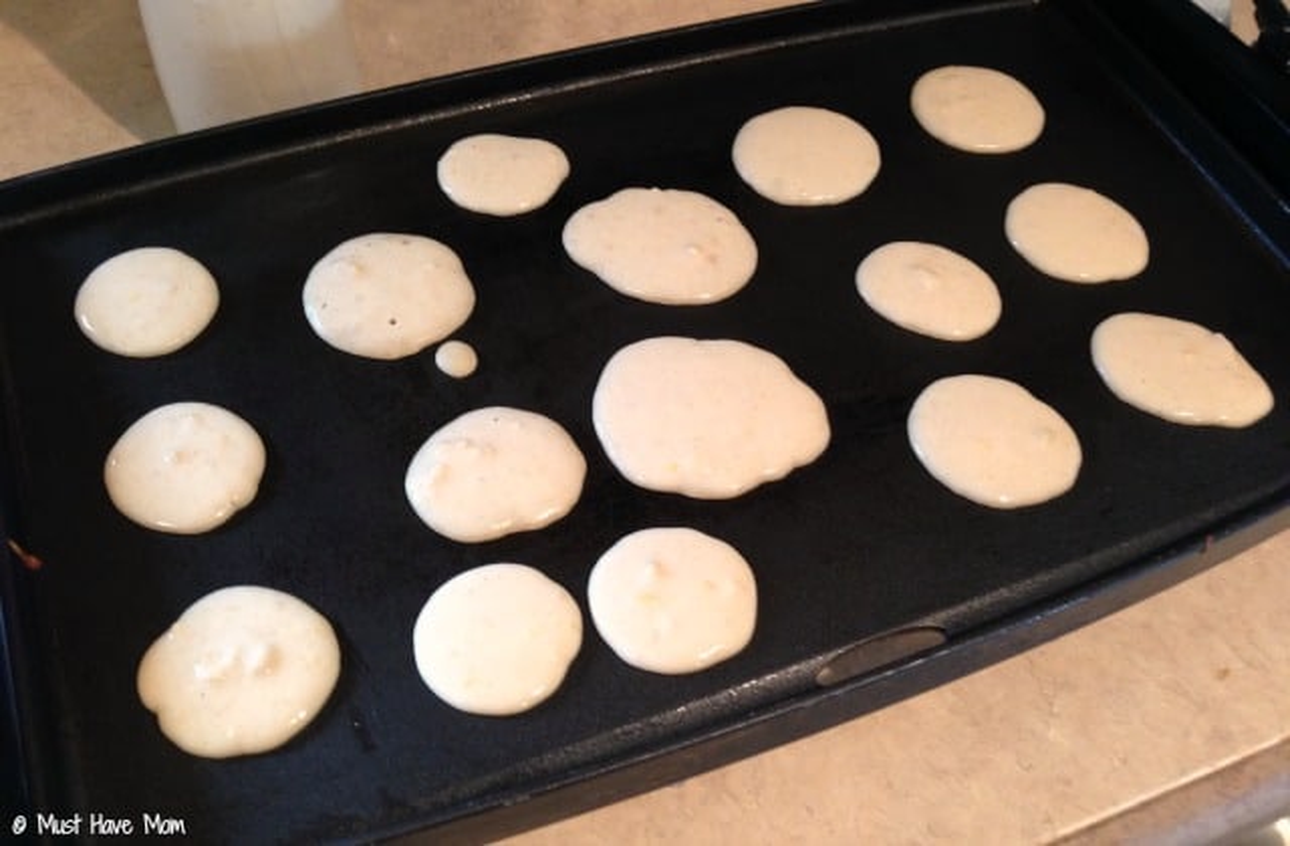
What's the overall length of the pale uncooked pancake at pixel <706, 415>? ~4.1 inches
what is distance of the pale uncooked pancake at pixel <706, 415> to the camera ~32.4 inches
